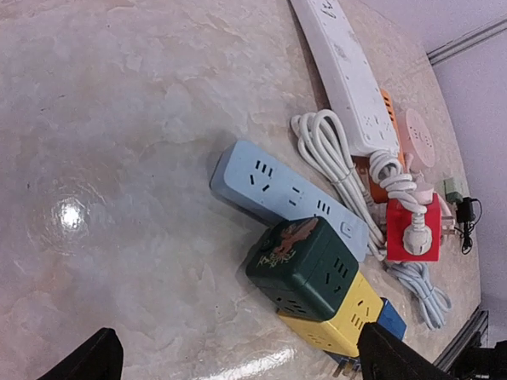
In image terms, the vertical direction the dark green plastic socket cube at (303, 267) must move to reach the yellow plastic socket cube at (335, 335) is down.
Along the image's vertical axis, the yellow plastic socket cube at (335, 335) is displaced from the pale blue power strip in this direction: down.
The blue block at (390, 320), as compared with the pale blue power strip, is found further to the right in the image.
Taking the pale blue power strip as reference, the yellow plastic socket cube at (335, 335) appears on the right side in the photo.
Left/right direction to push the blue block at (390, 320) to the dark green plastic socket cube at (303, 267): left.
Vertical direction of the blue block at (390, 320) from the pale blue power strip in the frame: down
